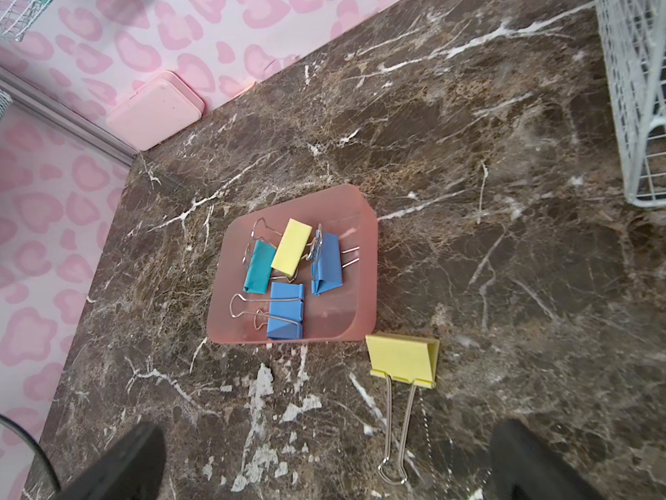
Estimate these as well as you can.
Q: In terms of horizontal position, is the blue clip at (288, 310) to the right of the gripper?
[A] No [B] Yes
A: [A] No
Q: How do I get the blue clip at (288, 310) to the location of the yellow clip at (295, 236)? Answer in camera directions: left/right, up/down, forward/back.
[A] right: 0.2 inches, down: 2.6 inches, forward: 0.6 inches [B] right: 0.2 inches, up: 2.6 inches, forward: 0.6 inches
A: [B] right: 0.2 inches, up: 2.6 inches, forward: 0.6 inches
